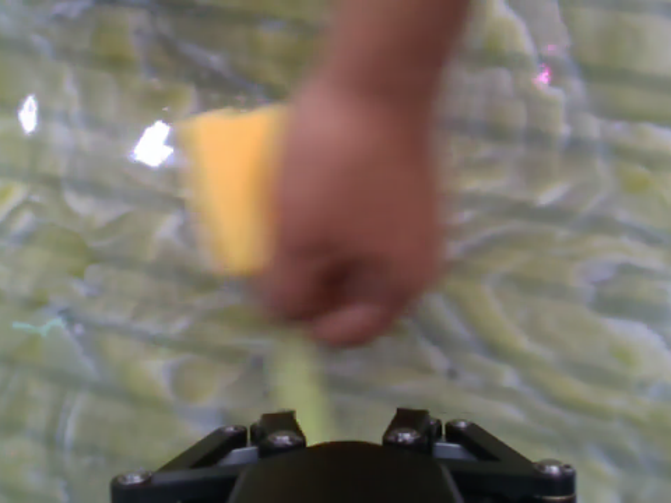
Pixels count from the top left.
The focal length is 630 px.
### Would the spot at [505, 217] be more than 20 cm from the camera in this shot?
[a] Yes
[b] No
a

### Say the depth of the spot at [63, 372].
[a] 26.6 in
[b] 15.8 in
b

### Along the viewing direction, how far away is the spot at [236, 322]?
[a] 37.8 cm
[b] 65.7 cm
a

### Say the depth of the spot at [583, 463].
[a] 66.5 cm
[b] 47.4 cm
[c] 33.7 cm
c

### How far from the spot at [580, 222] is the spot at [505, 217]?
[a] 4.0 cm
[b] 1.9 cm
a

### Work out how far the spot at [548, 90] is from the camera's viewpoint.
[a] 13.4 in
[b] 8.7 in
a

